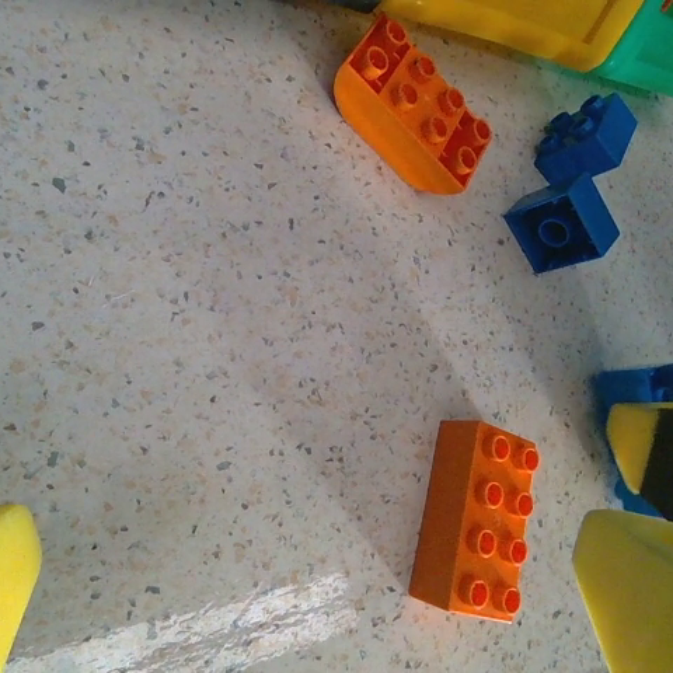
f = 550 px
sensor-to-blue brick at (x=588, y=140) distance (mm): 236
the orange lego at (x=480, y=504) breadth (mm): 36
the orange lego at (x=480, y=504) tip-to-tip length (mm): 62
the orange lego at (x=480, y=504) depth (from camera) (mm): 185
